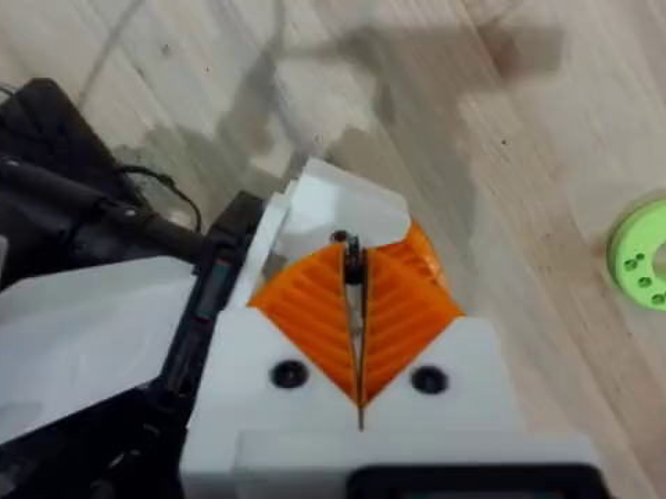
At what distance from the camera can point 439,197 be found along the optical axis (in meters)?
0.40

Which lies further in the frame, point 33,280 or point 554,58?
point 554,58

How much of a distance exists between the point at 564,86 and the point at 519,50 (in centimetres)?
4.2

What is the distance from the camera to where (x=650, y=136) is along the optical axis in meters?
0.37

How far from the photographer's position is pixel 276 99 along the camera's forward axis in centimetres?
38.4

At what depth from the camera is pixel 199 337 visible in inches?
9.03

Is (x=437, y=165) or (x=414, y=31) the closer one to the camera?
(x=414, y=31)

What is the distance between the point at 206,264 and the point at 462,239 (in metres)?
0.25

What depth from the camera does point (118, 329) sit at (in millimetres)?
193

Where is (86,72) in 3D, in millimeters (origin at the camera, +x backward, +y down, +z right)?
(-393, -135, -188)

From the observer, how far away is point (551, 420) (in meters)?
0.46

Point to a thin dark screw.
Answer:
[351, 264]

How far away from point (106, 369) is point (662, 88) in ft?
1.29

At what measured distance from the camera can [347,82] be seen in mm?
375

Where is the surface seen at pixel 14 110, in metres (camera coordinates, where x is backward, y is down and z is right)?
(-0.397, -0.107, -0.244)

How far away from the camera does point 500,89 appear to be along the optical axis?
0.36 metres
